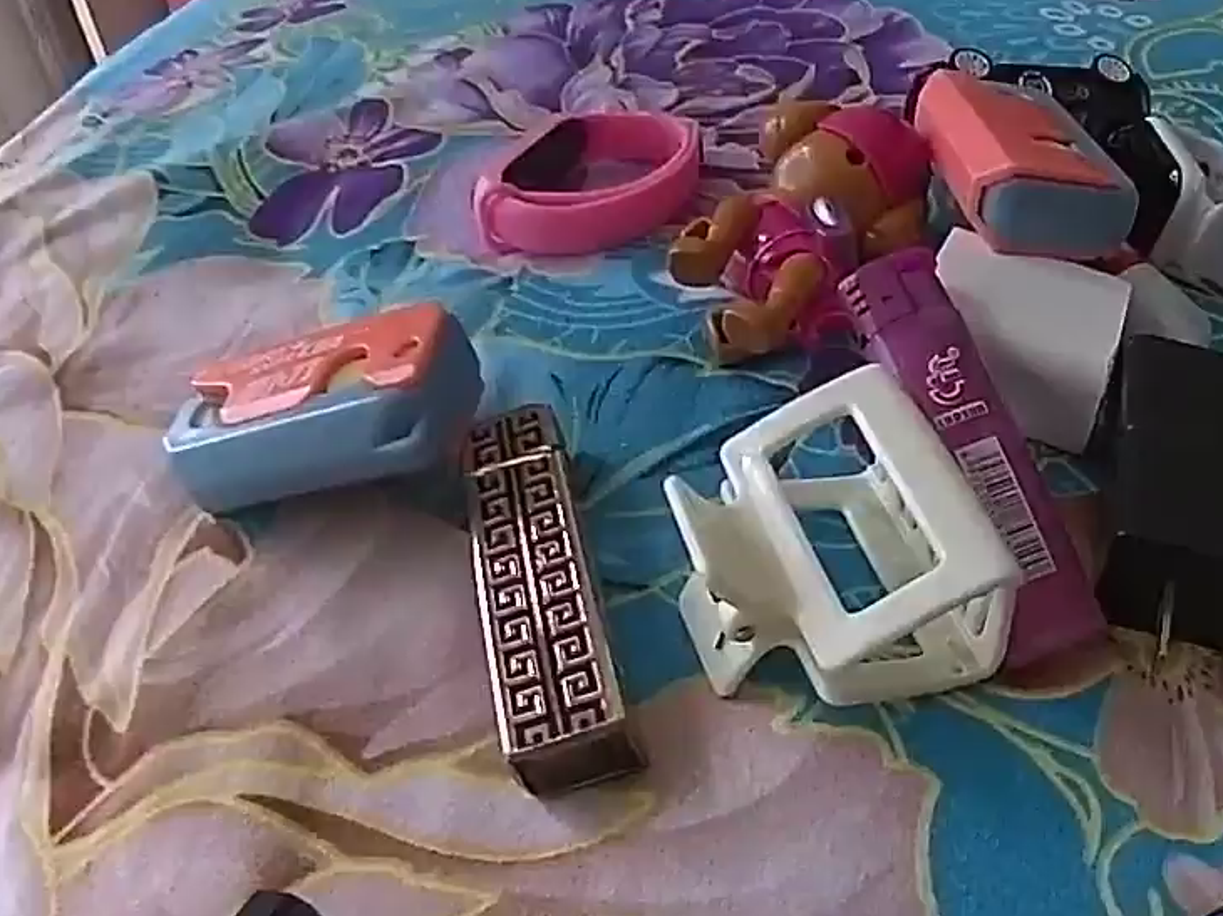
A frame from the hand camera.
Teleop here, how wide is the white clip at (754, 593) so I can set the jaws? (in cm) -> 5.4 centimetres
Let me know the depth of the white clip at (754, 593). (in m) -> 0.156 metres
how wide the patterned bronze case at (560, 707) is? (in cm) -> 2.0 centimetres
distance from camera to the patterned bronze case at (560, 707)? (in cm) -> 15.9 centimetres
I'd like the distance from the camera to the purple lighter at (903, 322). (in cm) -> 18.3 centimetres
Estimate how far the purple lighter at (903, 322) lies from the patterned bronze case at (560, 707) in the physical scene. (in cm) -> 9.3 centimetres
